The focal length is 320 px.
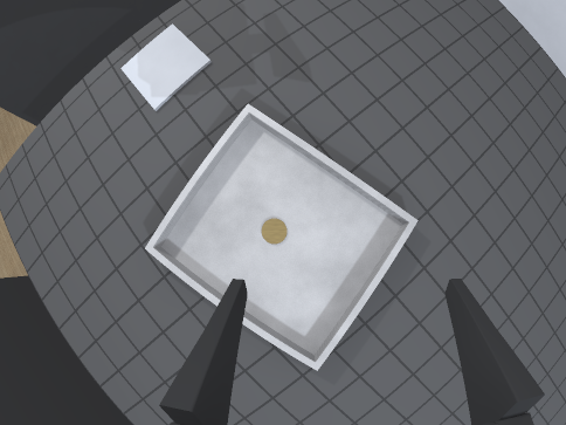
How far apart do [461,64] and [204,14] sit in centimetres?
29.8

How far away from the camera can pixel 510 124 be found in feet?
0.947

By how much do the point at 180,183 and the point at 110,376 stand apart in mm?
219

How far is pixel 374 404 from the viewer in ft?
0.886

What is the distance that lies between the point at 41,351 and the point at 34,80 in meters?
0.498

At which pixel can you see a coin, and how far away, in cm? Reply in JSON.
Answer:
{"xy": [274, 231], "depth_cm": 28.3}

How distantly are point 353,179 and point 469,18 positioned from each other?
27.4 centimetres

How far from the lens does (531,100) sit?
0.952 ft

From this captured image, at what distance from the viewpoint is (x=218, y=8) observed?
0.312 meters

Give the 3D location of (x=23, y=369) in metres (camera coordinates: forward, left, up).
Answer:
(0.396, 0.462, -0.273)

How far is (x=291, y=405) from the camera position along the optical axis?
0.897 feet

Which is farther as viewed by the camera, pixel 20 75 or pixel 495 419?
pixel 20 75

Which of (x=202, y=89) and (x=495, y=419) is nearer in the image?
(x=495, y=419)

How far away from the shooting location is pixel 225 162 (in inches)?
11.51

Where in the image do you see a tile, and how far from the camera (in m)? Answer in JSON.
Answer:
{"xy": [165, 66], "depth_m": 0.303}

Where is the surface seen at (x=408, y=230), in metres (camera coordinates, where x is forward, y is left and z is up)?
(0.262, -0.107, -0.016)

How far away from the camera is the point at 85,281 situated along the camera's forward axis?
29.1 cm

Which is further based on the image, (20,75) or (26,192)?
(20,75)

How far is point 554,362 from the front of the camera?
0.857 ft

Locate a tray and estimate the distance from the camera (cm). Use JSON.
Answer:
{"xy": [313, 251], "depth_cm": 28.3}
